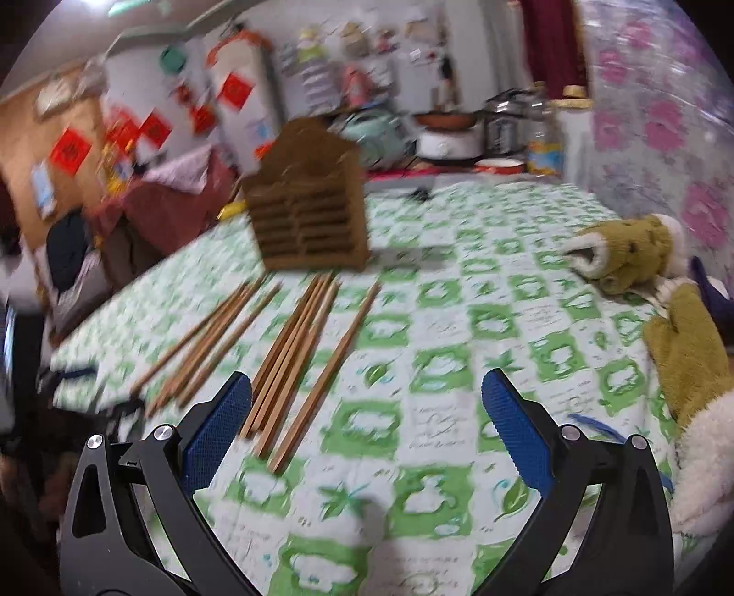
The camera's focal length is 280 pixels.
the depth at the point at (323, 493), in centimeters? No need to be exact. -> 12 centimeters.
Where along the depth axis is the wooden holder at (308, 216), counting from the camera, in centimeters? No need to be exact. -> 32 centimeters.
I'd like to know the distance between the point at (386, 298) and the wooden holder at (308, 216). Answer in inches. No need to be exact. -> 5 inches.
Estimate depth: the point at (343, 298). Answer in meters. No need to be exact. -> 0.28 meters.
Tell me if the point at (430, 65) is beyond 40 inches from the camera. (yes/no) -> Yes.
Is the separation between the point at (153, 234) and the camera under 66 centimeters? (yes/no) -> No.
